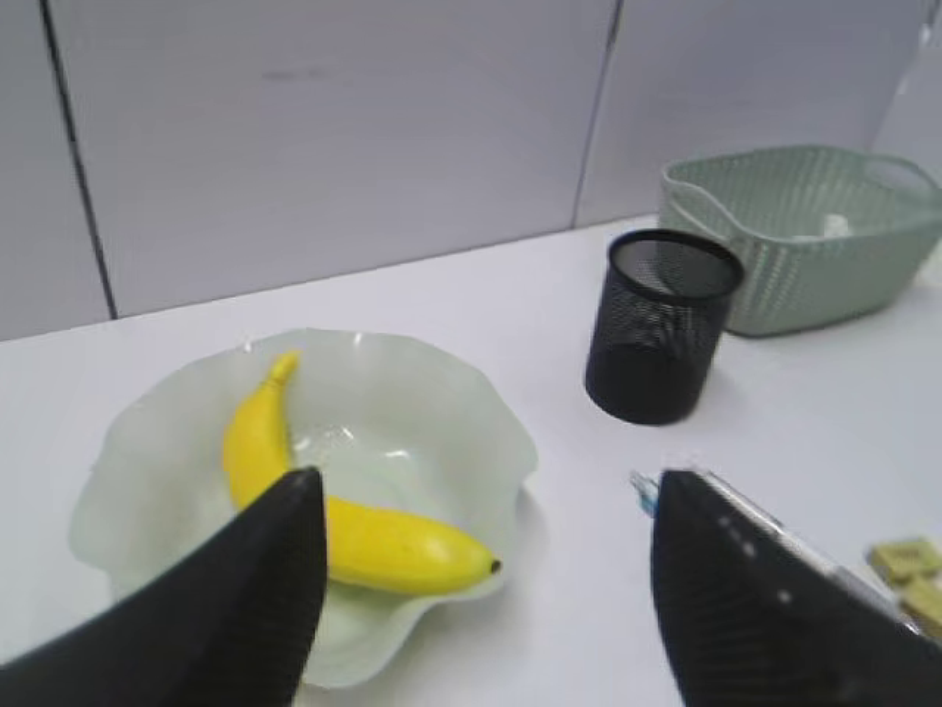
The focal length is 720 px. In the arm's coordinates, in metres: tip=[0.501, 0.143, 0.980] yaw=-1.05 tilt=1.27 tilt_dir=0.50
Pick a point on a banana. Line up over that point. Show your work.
Banana: pixel (346, 523)
Where the gripper would land: below the image
Error right in the image: about -0.048 m
Error up in the image: about 0.132 m
Image right, in the arm's axes = (cos(yaw), sin(yaw)) = (cos(-1.05), sin(-1.05)) = (0.498, -0.867)
Image up, in the arm's axes = (-sin(yaw), cos(yaw)) = (0.867, 0.498)
Move = error right * image right + error up * image up = -0.048 * (0.498, -0.867) + 0.132 * (0.867, 0.498) = (0.091, 0.107) m
Goal = tip + move = (0.501, 0.143) + (0.091, 0.107) = (0.592, 0.250) m
Distance to move = sqrt(0.091^2 + 0.107^2) = 0.140 m
Lined up to begin with (within 0.02 m)? 0.140 >= 0.02, so no
